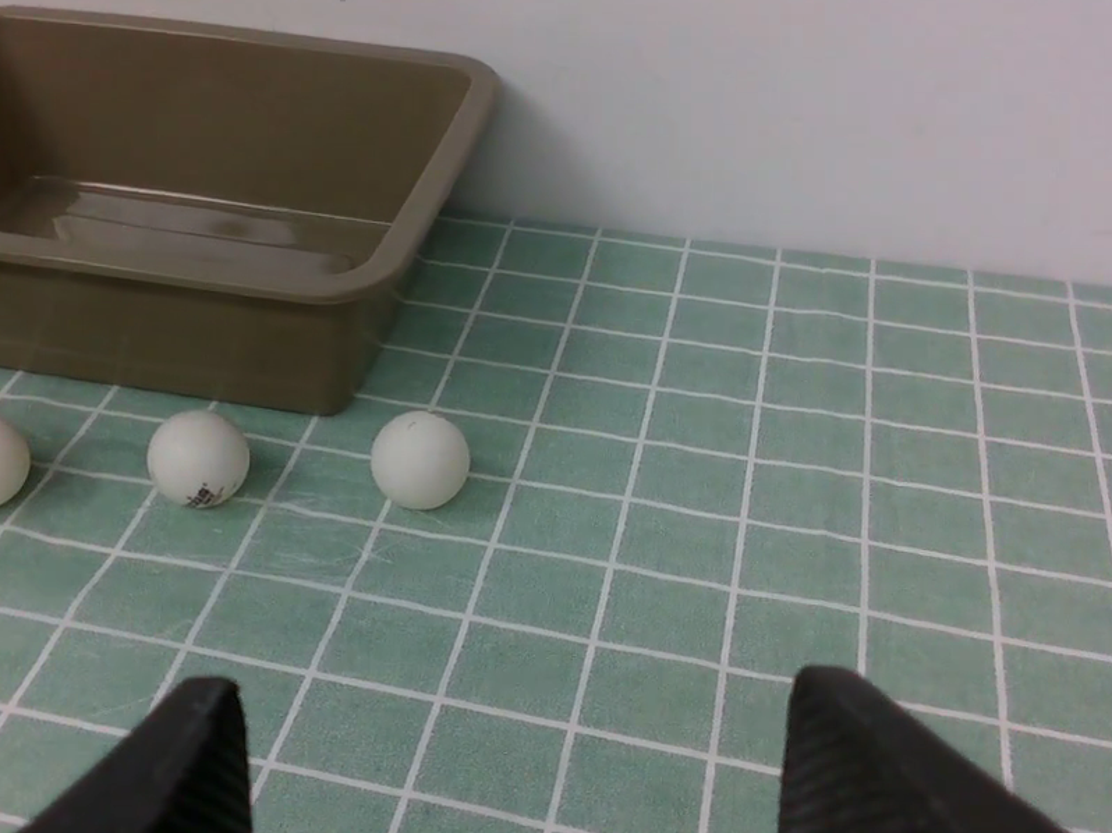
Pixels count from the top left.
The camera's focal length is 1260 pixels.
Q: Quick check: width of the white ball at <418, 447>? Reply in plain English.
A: 39 mm
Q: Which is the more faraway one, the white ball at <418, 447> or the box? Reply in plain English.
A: The box lies farther out.
